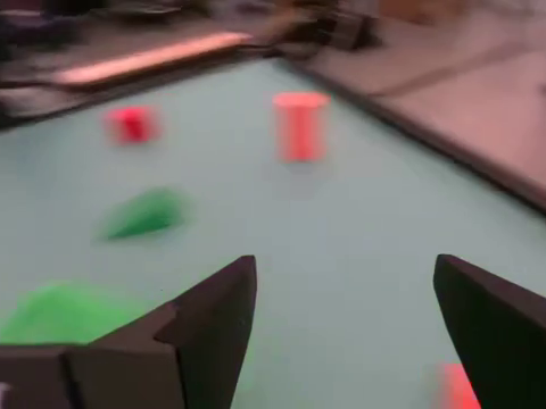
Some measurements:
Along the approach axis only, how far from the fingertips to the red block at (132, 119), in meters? The red block at (132, 119) is 0.286 m ahead.
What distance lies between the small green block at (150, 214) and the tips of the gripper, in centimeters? Roughly 22.5 cm.
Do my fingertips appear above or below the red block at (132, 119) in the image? The fingertips appear below the red block at (132, 119) in the image.
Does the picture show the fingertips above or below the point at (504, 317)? The fingertips appear above the point at (504, 317) in the picture.
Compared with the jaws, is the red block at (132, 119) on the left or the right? I'd say left.
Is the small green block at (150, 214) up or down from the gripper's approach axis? The gripper should go down.
